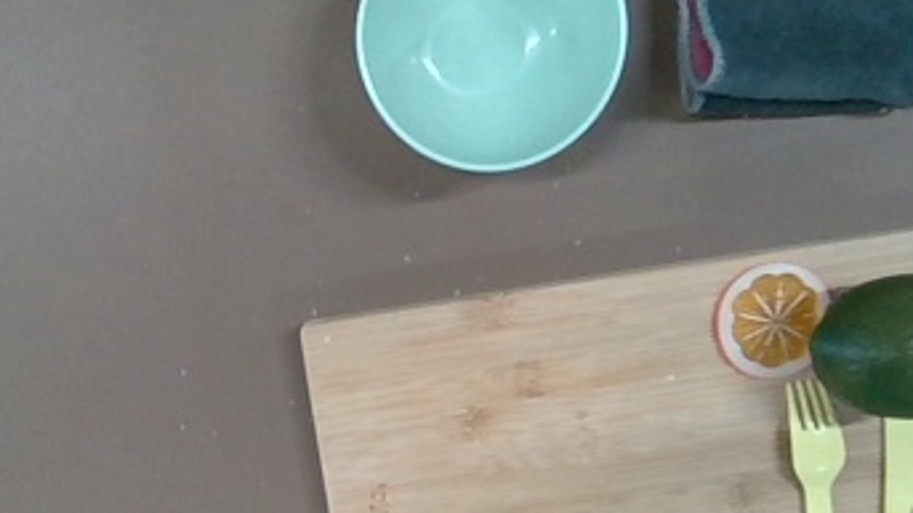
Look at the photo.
- For this photo, is the wooden cutting board at pixel x=562, y=490 or the green avocado at pixel x=906, y=344 closer to the camera?
- the green avocado
- What does the dried orange slice at pixel x=770, y=309 measure across?
- 4.9 cm
- how far away is the dried orange slice at pixel x=770, y=309 from the camera in this shot
- 50.3 cm
